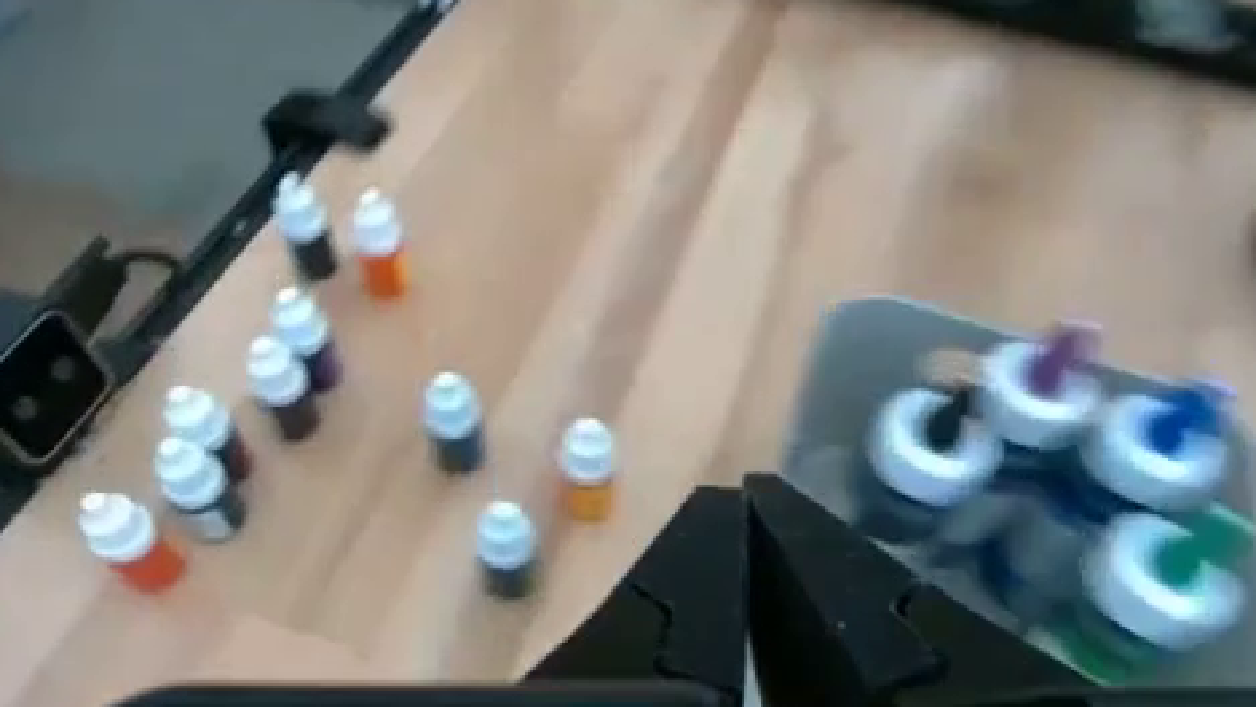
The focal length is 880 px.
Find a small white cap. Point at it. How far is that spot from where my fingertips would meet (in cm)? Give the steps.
Where the fingertips would meet: pixel (743, 506), depth ≈ 10.9 cm
Small white cap: pixel (935, 478), depth ≈ 22.8 cm
Ahead = object depth - fingertip depth = 22.8 - 10.9 = 11.9 cm
Right of the fingertips ≈ 6.2 cm
Down from the fingertips ≈ 1.3 cm
Straight-line distance = √(ahead² + right² + down²) = √(11.9² + 6.2² + 1.3²) = 13.5 cm
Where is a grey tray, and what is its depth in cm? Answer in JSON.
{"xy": [882, 330], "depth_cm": 28.3}
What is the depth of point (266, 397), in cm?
30.5
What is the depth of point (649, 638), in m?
0.065
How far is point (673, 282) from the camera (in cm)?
38.9
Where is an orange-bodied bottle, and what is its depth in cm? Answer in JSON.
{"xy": [121, 531], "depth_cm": 26.3}
